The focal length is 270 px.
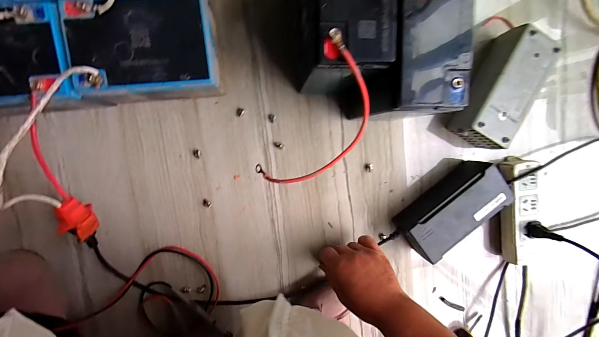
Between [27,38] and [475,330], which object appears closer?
[27,38]

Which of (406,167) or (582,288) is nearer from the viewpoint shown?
(406,167)

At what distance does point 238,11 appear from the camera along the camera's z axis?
0.399m

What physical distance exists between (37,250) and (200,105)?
320 millimetres

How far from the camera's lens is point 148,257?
0.419 meters

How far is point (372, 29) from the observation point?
25.4 cm

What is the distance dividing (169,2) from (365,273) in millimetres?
392

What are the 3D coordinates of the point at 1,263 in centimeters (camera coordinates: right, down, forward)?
(-41.3, 13.2, 37.9)

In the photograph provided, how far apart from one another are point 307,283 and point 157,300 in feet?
0.768

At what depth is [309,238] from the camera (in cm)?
44.6

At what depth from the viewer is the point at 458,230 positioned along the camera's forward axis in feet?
1.332

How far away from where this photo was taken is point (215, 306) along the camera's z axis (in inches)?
17.02

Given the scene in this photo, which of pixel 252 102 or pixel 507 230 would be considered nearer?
pixel 252 102

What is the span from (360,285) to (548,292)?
409 millimetres

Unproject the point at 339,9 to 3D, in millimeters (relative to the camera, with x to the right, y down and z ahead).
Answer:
(36, -144, 247)

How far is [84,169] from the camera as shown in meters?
0.395

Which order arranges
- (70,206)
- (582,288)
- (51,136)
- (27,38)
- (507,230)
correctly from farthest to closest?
1. (582,288)
2. (507,230)
3. (51,136)
4. (70,206)
5. (27,38)

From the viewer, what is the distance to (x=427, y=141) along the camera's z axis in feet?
1.485

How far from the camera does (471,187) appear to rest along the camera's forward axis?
40.3cm

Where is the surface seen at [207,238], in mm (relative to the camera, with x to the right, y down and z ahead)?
(-144, 109, 427)

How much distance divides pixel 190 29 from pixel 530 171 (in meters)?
0.528

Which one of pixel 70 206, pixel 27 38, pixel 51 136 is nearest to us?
pixel 27 38

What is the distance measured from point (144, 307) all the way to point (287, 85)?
1.322 feet
